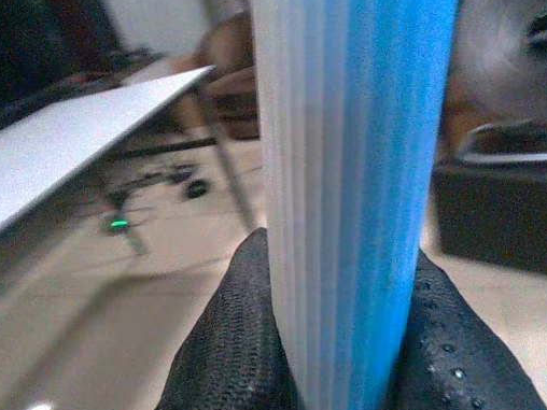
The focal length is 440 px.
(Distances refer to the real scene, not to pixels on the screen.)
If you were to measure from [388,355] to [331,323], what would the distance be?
1.1 cm

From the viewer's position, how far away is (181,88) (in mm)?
1222

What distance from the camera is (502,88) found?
1.06 m

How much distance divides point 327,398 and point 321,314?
15 mm

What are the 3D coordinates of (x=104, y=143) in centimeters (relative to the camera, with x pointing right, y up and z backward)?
(-36.5, 13.4, -96.7)

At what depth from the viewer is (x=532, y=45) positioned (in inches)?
39.08

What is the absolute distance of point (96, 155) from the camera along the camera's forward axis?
93.7cm

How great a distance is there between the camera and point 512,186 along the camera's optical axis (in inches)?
41.49

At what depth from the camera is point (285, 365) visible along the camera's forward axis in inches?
2.51

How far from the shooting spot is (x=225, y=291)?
7.1 centimetres

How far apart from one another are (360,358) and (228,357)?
1.9 cm

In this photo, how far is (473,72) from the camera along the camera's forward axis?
107.4 centimetres

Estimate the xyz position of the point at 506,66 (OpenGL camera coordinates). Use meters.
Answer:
(0.558, 0.333, -1.032)

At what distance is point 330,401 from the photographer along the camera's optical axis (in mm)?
65

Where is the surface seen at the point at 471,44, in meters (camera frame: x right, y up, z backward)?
(0.479, 0.390, -1.052)
